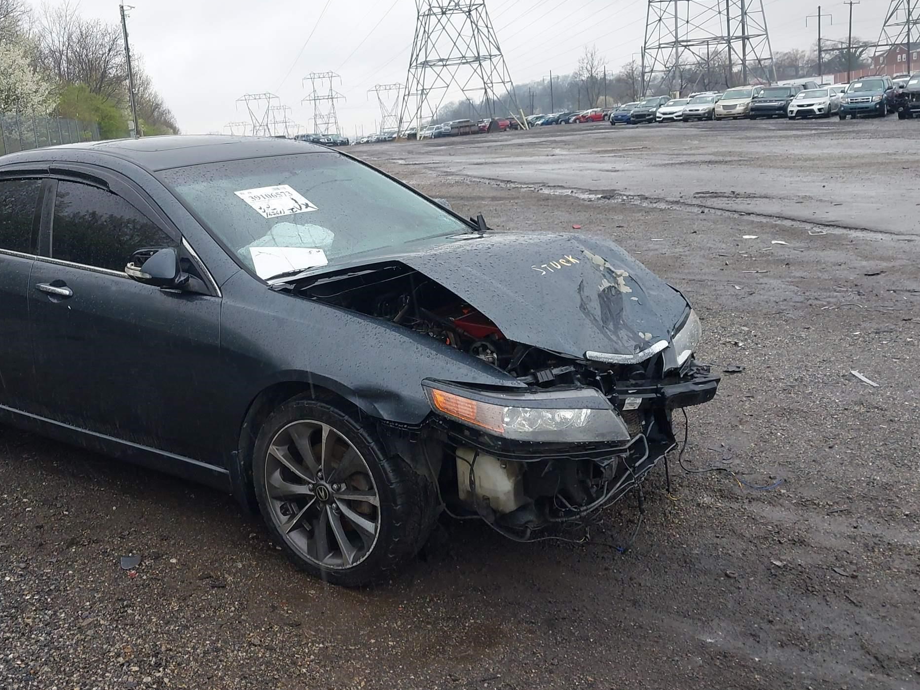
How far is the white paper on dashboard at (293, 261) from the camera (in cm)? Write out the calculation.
Opposite edges: (253, 263), (327, 263)
True span ≈ 31.6 cm
Apparent span = 327 − 253 = 74 px
Focal length ≈ 940 px
Depth = focal length × true span / apparent span = 940 × 31.6 / 74 = 401.4 cm
